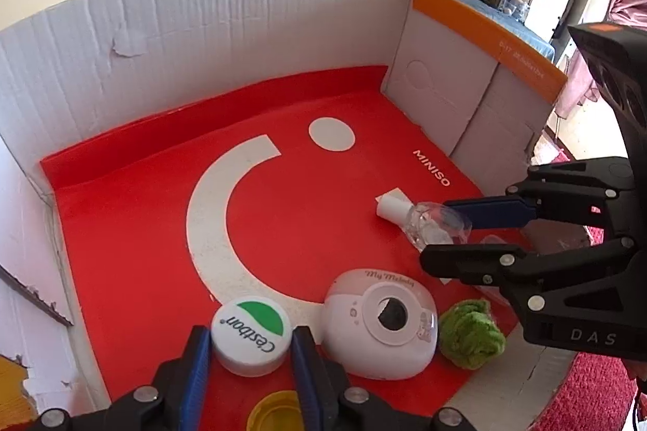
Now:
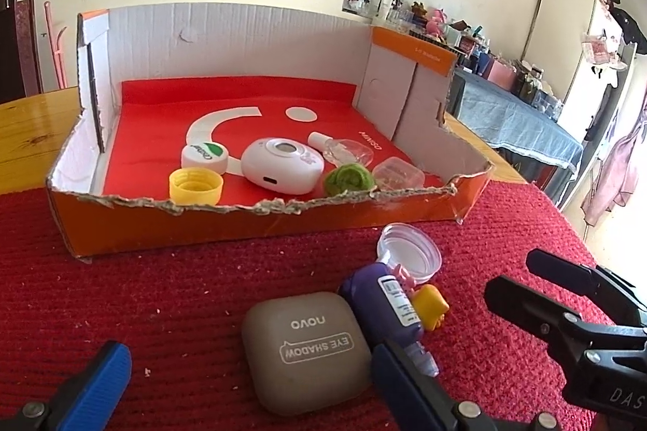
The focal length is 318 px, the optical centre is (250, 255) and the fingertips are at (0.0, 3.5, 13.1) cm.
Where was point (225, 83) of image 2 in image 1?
[208, 108]
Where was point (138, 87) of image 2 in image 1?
[69, 159]
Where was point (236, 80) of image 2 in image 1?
[224, 99]
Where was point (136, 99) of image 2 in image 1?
[73, 178]
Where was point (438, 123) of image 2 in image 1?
[526, 156]
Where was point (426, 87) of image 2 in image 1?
[513, 102]
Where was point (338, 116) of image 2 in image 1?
[376, 123]
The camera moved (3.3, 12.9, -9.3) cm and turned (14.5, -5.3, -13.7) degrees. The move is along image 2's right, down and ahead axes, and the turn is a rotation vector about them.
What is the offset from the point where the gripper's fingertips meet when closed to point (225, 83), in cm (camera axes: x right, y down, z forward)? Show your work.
Same point in image 1: (208, 108)
Lens distortion: too large to triangulate
Estimated depth: about 28.5 cm
Right of the camera: about -2.5 cm
Down from the camera: about -17.3 cm
From the fingertips = (right, down, depth) - fingertips = (-2.5, -17.3, 28.5) - (0.0, 3.5, 13.1) = (-2.5, -20.8, 15.4) cm
Is that point where the fingertips would close? no
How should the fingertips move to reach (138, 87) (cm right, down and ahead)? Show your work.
Same point in image 1: (69, 159)
Lens distortion: too large to triangulate
Estimated depth: about 26.3 cm
Right of the camera: about -10.9 cm
Down from the camera: about -16.3 cm
From the fingertips = (right, down, depth) - fingertips = (-10.9, -16.3, 26.3) - (0.0, 3.5, 13.1) = (-10.9, -19.8, 13.2) cm
Is that point where the fingertips would close? no
